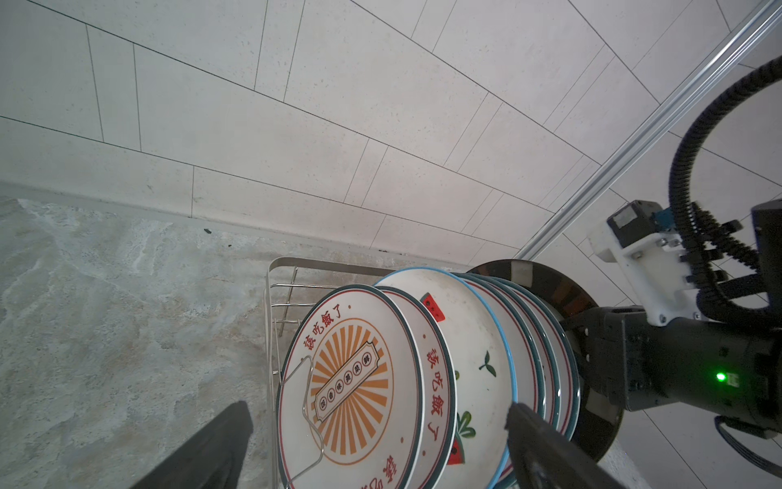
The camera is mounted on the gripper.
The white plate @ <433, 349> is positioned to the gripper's right.
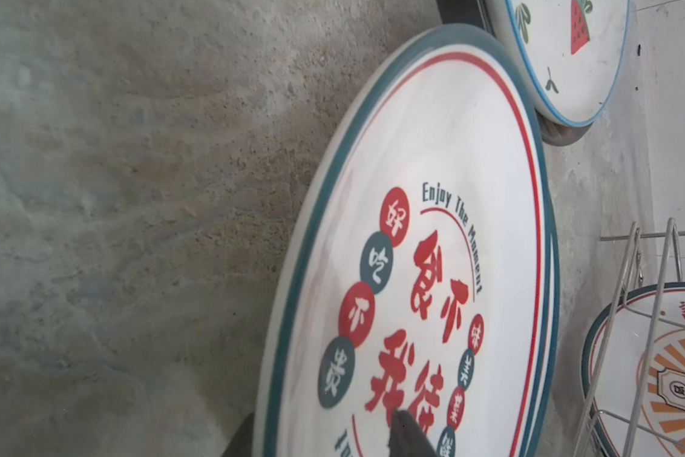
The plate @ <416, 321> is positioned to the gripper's right.
